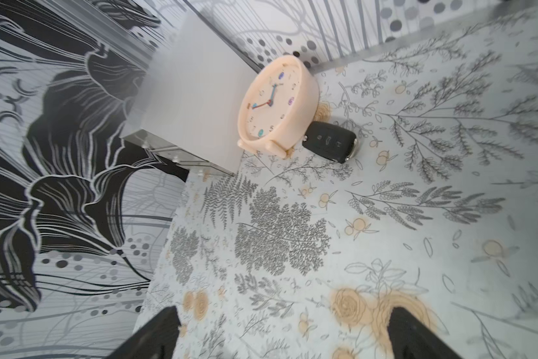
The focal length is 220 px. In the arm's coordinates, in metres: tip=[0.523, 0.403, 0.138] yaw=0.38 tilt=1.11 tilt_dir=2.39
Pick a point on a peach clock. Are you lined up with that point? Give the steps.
Peach clock: pixel (280, 100)
Going straight down, the gripper lands at: (378, 320)
Offset right in the image ≈ -0.066 m
Offset up in the image ≈ 0.241 m
Image right, in the arm's axes = (cos(yaw), sin(yaw)) = (cos(0.38), sin(0.38)) = (0.929, 0.371)
Image up, in the arm's axes = (-sin(yaw), cos(yaw)) = (-0.371, 0.929)
Move = offset right × image right + offset up × image up = -0.066 × (0.929, 0.371) + 0.241 × (-0.371, 0.929) = (-0.151, 0.199) m
Goal = tip + move = (0.523, 0.403) + (-0.151, 0.199) = (0.372, 0.602) m
Length of the move = √((-0.151)² + 0.199²) = 0.250 m
Lined up (within 0.02 m)? 0.250 ≥ 0.02, so no
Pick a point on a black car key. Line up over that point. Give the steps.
Black car key: pixel (330, 141)
Going straight down, the gripper lands at: (378, 320)
Offset right in the image ≈ -0.010 m
Offset up in the image ≈ 0.155 m
Image right, in the arm's axes = (cos(yaw), sin(yaw)) = (cos(0.38), sin(0.38)) = (0.929, 0.371)
Image up, in the arm's axes = (-sin(yaw), cos(yaw)) = (-0.371, 0.929)
Move = offset right × image right + offset up × image up = -0.010 × (0.929, 0.371) + 0.155 × (-0.371, 0.929) = (-0.067, 0.140) m
Goal = tip + move = (0.523, 0.403) + (-0.067, 0.140) = (0.456, 0.543) m
Length of the move = √((-0.067)² + 0.140²) = 0.155 m
Already lined up (within 0.02 m)? 0.155 ≥ 0.02, so no
